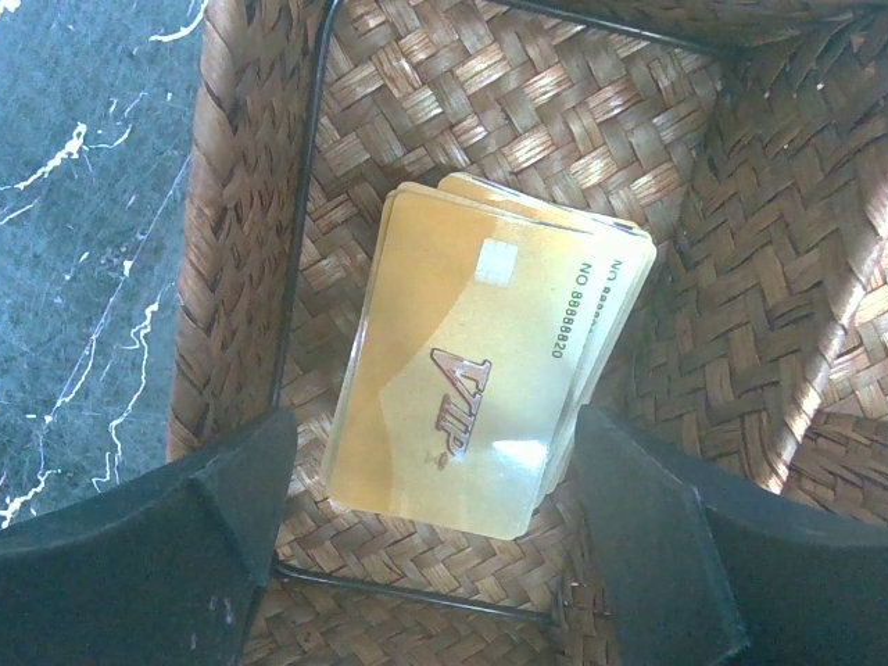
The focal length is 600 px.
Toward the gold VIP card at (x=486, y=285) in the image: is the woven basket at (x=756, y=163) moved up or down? Down.
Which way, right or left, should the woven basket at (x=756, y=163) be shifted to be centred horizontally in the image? Left.
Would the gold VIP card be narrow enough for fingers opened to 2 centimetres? Nope.
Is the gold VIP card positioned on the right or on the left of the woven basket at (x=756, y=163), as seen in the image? Left.
